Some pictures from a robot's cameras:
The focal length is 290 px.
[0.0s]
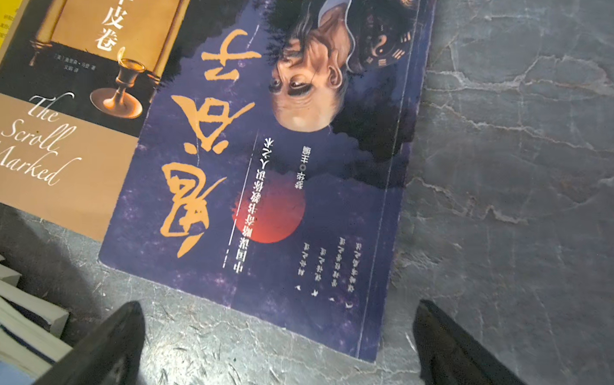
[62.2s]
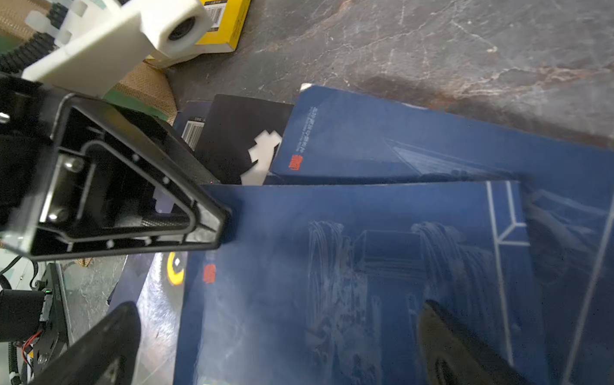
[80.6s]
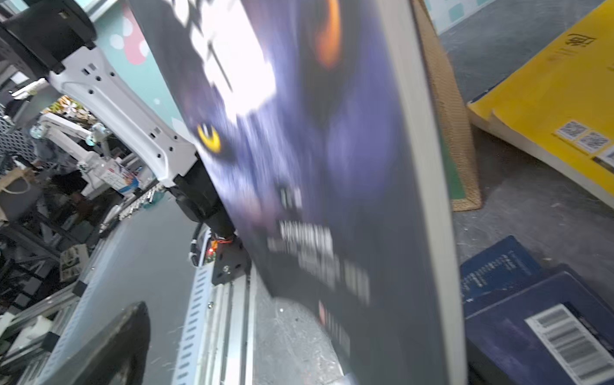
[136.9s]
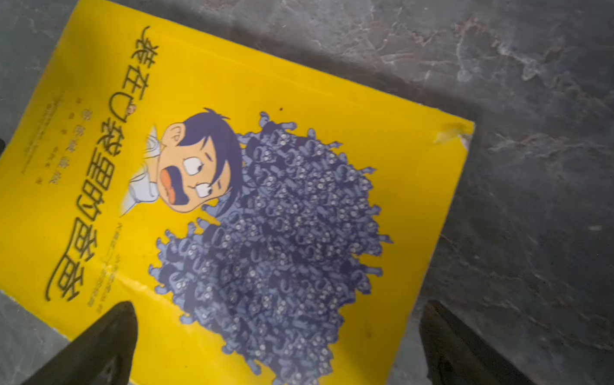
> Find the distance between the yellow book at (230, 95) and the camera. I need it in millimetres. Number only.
126
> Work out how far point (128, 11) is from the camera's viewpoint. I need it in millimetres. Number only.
135
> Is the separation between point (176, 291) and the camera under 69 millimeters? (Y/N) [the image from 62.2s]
N
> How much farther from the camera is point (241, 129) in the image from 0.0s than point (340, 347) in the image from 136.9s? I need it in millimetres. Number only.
44
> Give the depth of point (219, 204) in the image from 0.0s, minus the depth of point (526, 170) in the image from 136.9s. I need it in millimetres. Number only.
27
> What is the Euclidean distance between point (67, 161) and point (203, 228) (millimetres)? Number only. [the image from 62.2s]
65
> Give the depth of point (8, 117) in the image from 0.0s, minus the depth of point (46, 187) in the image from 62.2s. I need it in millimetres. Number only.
63
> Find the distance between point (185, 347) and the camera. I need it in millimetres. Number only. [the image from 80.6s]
410
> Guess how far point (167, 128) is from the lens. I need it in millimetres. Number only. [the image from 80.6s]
385
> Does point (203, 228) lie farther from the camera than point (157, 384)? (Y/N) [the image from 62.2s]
N
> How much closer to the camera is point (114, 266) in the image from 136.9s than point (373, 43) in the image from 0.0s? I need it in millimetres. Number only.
33
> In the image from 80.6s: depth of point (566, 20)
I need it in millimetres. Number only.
435
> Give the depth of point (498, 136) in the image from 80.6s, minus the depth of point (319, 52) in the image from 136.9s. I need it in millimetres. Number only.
198
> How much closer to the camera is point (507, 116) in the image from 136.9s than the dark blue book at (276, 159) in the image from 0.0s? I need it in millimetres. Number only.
28
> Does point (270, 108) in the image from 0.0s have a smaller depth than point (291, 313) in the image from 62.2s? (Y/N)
N
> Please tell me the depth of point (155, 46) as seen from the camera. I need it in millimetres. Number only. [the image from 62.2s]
133
